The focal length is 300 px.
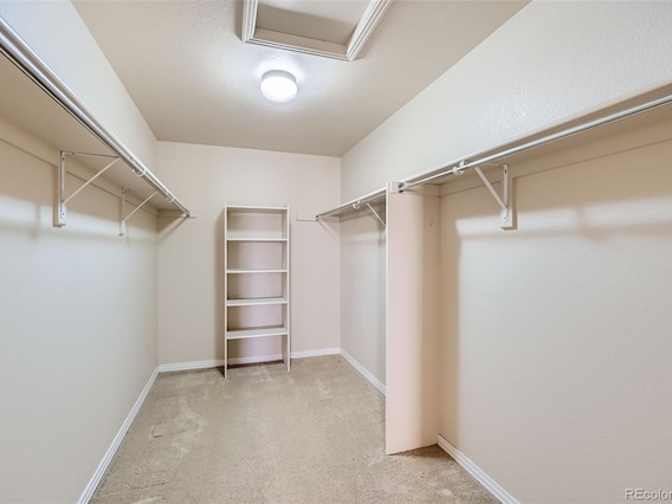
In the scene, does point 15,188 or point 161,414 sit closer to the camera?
point 15,188

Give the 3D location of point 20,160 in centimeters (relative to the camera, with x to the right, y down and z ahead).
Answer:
(-121, -35, 110)

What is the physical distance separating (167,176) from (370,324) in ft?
8.71

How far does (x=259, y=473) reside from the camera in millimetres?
1752

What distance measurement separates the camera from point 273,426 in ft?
7.26

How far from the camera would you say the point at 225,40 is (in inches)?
64.5

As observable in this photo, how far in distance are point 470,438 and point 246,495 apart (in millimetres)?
1307

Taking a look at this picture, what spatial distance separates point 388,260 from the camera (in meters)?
1.94

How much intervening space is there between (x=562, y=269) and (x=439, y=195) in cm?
89

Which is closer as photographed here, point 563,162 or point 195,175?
point 563,162

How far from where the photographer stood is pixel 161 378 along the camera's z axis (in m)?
2.99

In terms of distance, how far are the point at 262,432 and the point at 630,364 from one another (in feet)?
6.83

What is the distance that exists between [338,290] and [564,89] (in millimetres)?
2884

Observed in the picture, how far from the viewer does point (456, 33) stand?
1637 mm

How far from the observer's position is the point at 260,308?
137 inches

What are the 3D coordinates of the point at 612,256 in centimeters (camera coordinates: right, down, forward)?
(104, 2, 118)

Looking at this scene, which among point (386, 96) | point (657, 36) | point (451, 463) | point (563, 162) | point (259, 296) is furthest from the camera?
point (259, 296)

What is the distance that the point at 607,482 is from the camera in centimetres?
119

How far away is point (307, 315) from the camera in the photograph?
3657mm

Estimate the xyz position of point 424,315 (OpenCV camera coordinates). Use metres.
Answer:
(0.58, 0.42, 2.01)

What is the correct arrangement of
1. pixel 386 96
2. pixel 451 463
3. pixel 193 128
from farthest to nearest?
pixel 193 128 > pixel 386 96 > pixel 451 463

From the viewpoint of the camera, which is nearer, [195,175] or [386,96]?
[386,96]

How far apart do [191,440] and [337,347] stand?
2024 mm
